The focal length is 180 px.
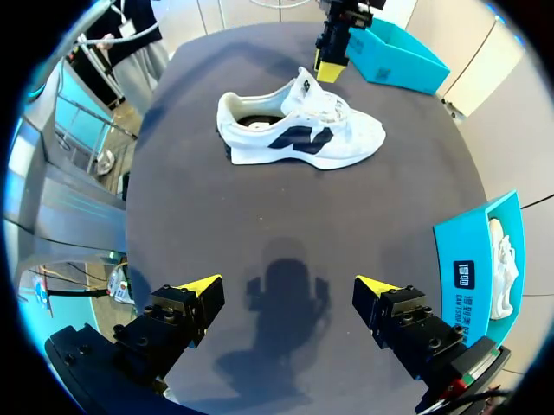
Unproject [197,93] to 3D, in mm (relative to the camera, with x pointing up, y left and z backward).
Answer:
(312, 239, -359)

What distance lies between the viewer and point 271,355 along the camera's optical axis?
0.785 ft

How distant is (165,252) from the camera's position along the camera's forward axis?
27.3 cm

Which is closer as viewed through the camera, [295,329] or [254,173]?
[295,329]

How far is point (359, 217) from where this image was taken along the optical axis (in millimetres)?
293

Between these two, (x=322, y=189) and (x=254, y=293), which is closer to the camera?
(x=254, y=293)

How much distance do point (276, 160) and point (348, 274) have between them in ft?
0.753

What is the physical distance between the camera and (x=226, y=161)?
31.3cm

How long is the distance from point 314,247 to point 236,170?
18.8 cm

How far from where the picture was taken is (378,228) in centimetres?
28.9

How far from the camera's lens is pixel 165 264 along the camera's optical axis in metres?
0.269

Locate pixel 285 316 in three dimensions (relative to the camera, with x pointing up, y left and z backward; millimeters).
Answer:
(-164, 6, -257)

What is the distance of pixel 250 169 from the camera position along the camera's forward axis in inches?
12.18

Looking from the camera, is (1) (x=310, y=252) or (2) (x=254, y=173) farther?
(2) (x=254, y=173)

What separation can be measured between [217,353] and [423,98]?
0.849 m

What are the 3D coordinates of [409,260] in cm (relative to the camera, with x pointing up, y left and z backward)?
(-8.9, -22.4, -27.6)

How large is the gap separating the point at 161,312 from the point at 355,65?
64.7 centimetres

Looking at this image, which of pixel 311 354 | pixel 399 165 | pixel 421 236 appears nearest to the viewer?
pixel 311 354

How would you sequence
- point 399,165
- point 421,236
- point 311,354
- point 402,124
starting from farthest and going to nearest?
1. point 402,124
2. point 399,165
3. point 421,236
4. point 311,354

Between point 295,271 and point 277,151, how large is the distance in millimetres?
194

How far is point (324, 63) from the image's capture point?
0.483 ft

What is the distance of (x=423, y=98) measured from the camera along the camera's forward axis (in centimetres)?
38.0

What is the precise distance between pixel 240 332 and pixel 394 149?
1.511 ft
